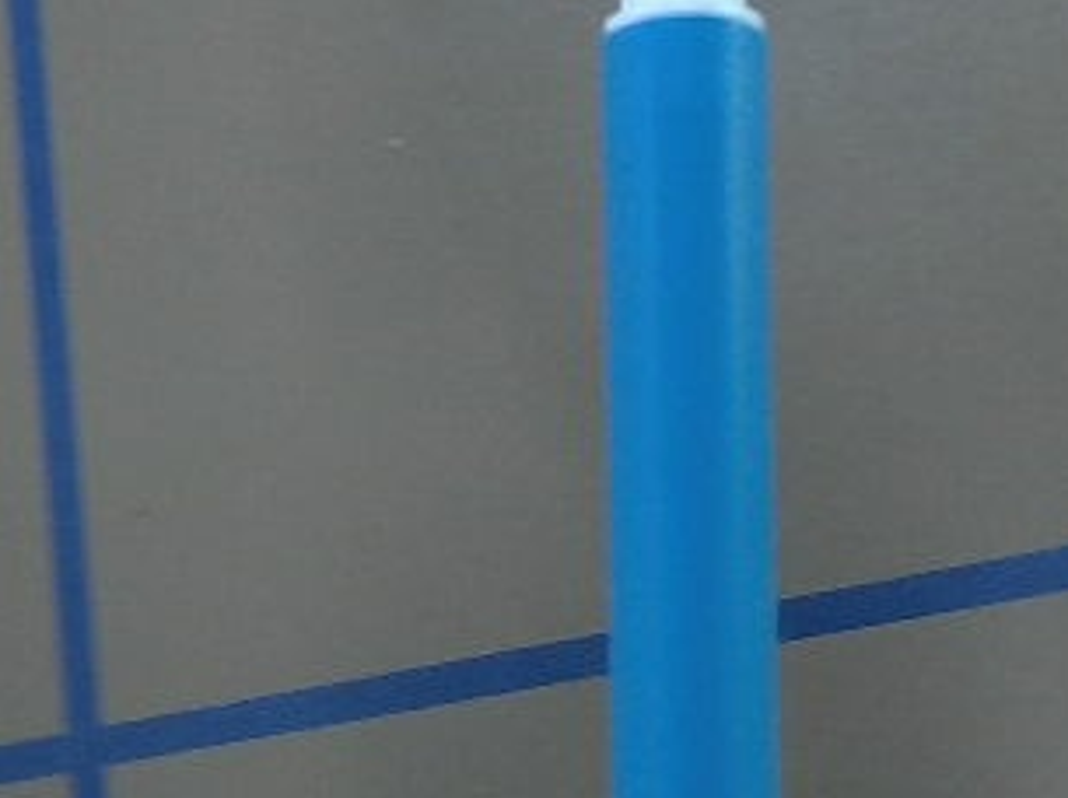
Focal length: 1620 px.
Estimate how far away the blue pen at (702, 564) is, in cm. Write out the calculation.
Physical span ≈ 1.4 cm
Edges: (615, 566), (772, 564)
Span in pixels = √((772 − 615)² + (566 − 564)²) = 157 px
Depth = focal length × physical span / span in pixels = 1620 × 1.4 / 157 = 14.4 cm
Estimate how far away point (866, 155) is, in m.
0.399
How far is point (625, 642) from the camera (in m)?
0.144
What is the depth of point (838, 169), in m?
0.400
